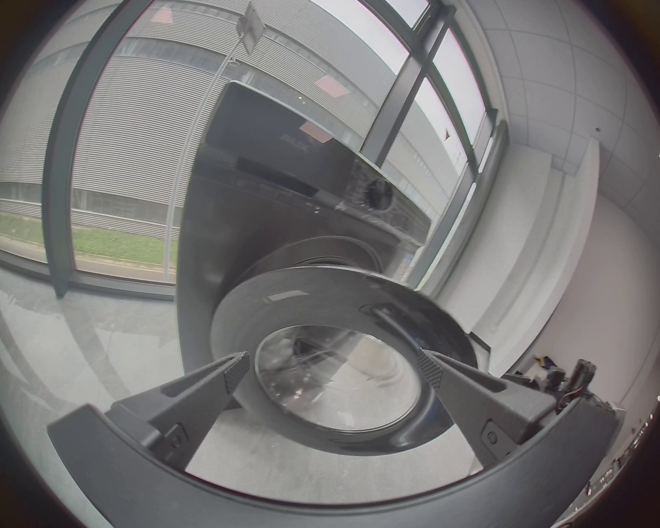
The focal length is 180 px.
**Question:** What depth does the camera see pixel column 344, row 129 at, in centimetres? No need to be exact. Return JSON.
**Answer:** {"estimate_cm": 84}

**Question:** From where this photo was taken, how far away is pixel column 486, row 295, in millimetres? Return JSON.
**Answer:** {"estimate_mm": 1790}

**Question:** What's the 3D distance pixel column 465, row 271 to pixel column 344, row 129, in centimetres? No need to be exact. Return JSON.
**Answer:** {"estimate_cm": 224}

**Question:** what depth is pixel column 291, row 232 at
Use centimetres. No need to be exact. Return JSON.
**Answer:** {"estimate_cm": 27}

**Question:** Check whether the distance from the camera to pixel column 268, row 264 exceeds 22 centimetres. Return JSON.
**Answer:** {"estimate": true}

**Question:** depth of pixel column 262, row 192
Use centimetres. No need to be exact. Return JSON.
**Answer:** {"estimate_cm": 22}

